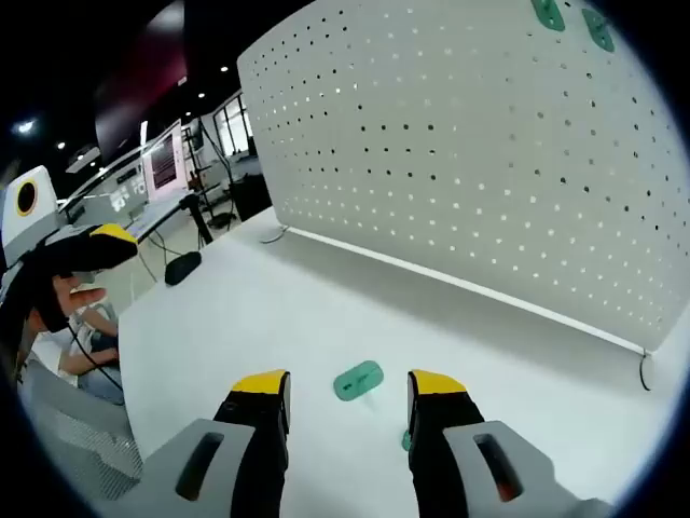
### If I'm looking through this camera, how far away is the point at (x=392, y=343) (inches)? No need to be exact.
roughly 8 inches

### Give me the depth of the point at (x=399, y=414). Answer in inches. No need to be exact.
roughly 6 inches

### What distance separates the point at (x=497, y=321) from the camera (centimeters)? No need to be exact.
roughly 20 centimeters

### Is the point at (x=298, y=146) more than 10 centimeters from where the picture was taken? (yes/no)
yes

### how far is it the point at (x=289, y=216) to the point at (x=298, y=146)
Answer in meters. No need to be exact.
roughly 0.15 meters

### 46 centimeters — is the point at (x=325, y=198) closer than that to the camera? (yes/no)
yes

